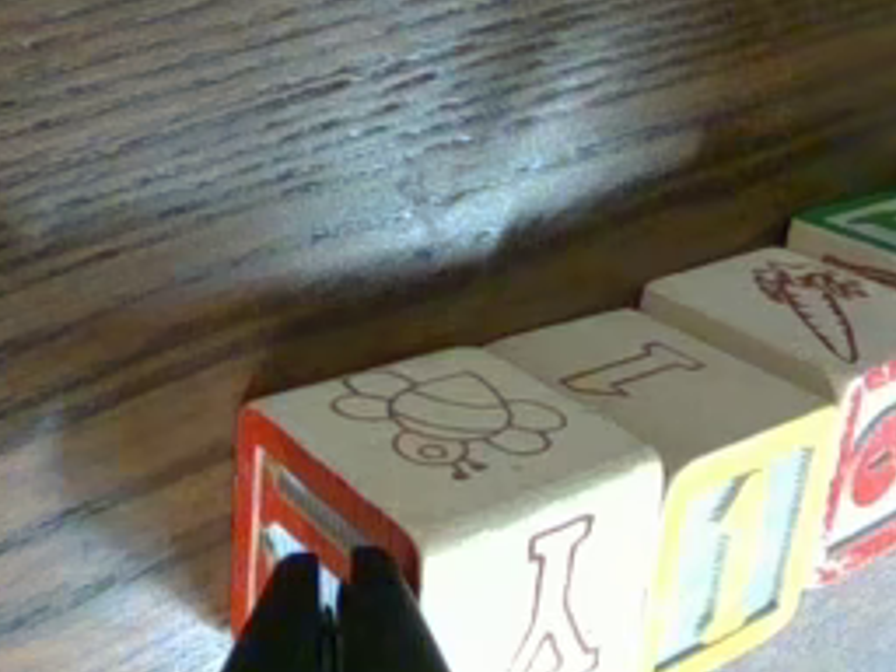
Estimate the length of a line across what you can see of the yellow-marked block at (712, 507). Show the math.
Actual size ≈ 4.0 cm
Endpoints: (635, 311), (763, 637)
Apparent size = √((763 - 635)² + (637 - 311)²) = 350 px
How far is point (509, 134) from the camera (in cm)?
12.7
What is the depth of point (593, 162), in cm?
13.7
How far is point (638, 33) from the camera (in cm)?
13.5
